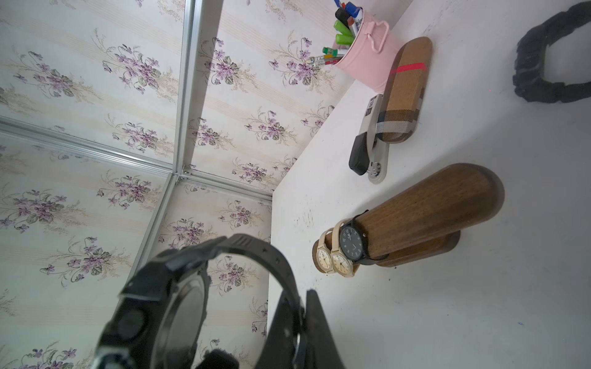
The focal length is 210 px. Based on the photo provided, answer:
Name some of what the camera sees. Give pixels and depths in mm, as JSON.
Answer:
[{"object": "stand", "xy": [429, 210], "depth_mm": 193}]

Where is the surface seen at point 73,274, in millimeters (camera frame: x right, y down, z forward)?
(-583, 221, 538)

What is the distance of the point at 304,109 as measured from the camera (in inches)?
24.94

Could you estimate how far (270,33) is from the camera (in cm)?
48.8

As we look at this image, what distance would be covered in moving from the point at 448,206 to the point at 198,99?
2.130 ft

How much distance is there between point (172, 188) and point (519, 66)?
2.855 feet

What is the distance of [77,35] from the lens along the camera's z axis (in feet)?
1.59

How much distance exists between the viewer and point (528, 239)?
18.9cm

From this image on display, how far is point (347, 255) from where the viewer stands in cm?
26.8

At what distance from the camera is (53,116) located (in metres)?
0.63

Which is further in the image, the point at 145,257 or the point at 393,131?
the point at 145,257

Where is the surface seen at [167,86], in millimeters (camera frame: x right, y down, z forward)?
(-362, -252, 576)

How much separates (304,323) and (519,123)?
11.31 inches

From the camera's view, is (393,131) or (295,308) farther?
(393,131)

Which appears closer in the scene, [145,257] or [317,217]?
[317,217]

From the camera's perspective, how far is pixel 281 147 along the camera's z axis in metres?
0.74

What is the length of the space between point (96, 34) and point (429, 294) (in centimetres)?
81.1

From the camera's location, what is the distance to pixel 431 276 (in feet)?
0.83
